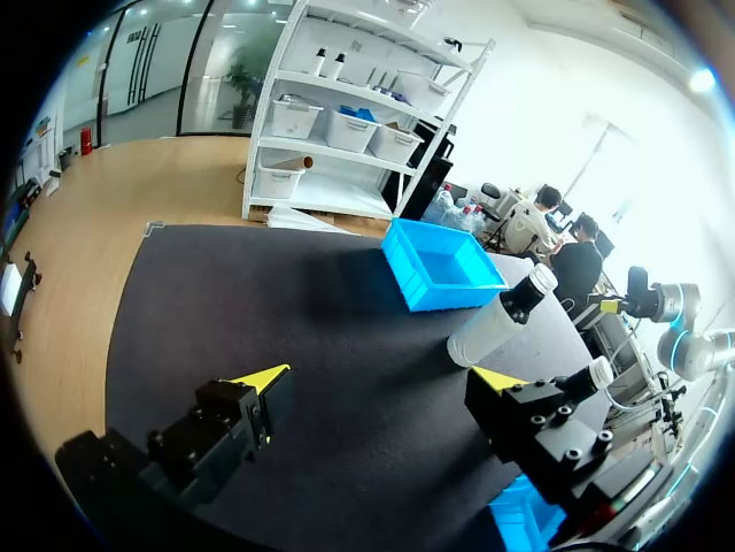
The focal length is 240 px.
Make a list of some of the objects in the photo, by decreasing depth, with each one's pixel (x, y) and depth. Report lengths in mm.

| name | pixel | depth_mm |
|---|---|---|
| black office chair | [492, 191] | 2114 |
| white bottle | [442, 200] | 1959 |
| white metal shelf | [315, 191] | 1633 |
| white storage bin | [391, 143] | 1335 |
| white storage bin | [269, 183] | 1311 |
| cardboard tube | [304, 162] | 1303 |
| white storage bin | [347, 132] | 1201 |
| white metal shelf | [314, 145] | 1196 |
| white storage bin | [426, 94] | 1128 |
| white storage bin | [289, 119] | 1059 |
| white metal shelf | [351, 90] | 1048 |
| blue plastic bin | [433, 266] | 512 |
| white bottle | [508, 314] | 288 |

